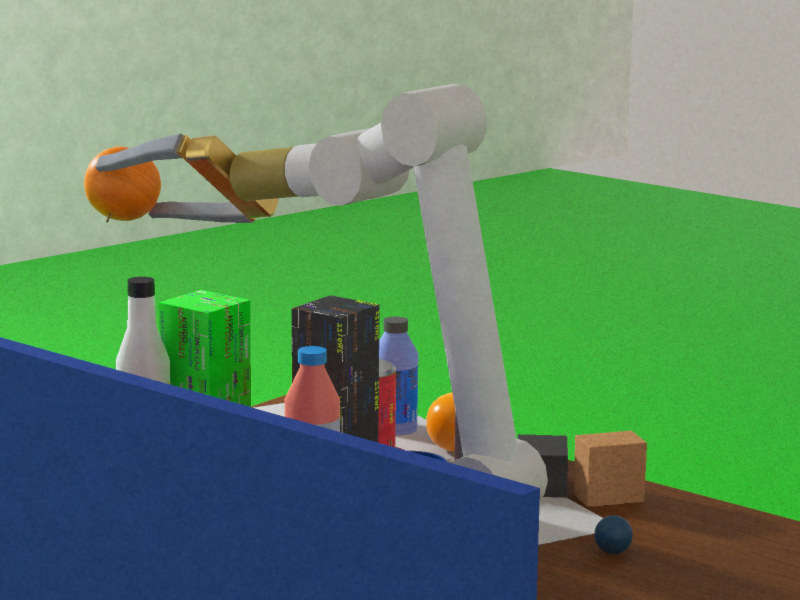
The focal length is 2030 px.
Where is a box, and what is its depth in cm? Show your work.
Location: (609, 468)
Opposite edges: (610, 432), (610, 504)
Size in pixels = 504 - 432 = 72 px
True size ≈ 7.9 cm
Distance from the camera = focal length * true size / size in pixels = 2030 * 7.9 / 72 = 222.7 cm
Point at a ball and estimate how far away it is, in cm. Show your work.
Location: (613, 534)
Opposite edges: (594, 534), (632, 534)
Size in pixels = 632 - 594 = 38 px
True size ≈ 3.9 cm
Distance from the camera = focal length * true size / size in pixels = 2030 * 3.9 / 38 = 208.3 cm
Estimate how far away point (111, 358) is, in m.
5.132
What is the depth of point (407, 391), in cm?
245.2
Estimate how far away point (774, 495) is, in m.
4.219
